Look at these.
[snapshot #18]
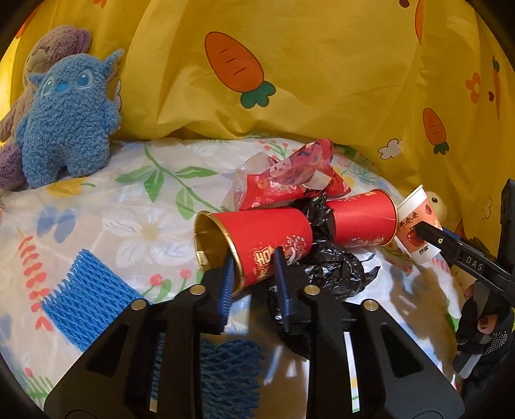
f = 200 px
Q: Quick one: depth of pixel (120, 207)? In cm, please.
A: 17.9 centimetres
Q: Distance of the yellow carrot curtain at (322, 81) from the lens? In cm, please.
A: 26.0 centimetres
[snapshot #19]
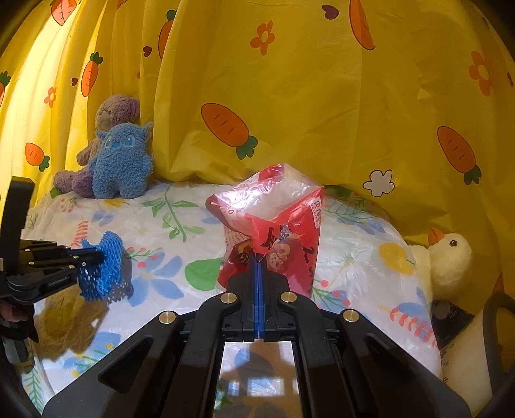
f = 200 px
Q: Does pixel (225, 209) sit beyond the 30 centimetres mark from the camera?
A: no
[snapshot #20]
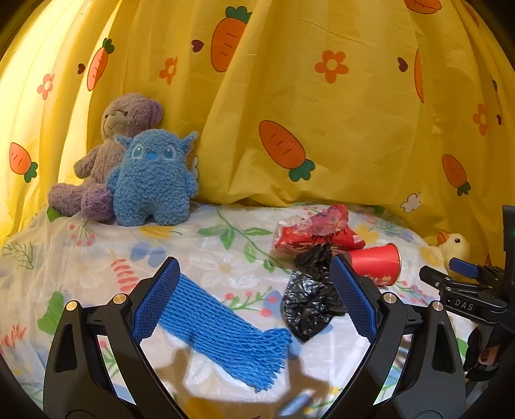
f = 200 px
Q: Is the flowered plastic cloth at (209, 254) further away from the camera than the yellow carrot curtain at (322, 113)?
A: no
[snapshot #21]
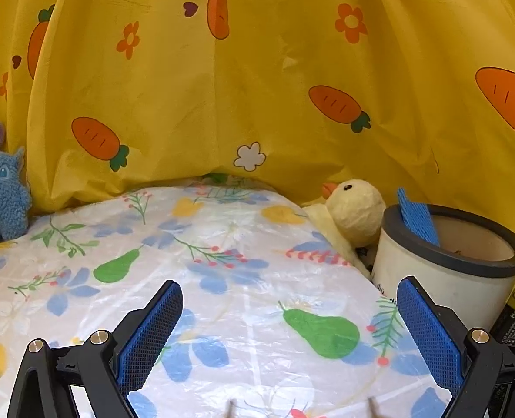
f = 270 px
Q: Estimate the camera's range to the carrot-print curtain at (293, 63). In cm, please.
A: 53.6 centimetres
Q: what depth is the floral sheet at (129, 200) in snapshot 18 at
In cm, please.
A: 18.9 centimetres
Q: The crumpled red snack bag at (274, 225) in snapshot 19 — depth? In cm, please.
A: 12.7 centimetres
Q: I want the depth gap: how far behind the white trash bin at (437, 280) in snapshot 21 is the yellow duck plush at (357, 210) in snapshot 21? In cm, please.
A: 26.8 centimetres
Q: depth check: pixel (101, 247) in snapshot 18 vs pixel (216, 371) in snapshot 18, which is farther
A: pixel (101, 247) in snapshot 18
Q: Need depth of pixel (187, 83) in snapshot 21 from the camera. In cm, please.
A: 42.7 centimetres
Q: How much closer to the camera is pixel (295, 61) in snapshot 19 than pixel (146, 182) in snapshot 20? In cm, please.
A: 6.1 centimetres
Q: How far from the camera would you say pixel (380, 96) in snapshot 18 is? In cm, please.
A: 24.5 centimetres
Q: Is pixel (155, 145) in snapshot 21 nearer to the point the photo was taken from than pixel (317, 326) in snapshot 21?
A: no
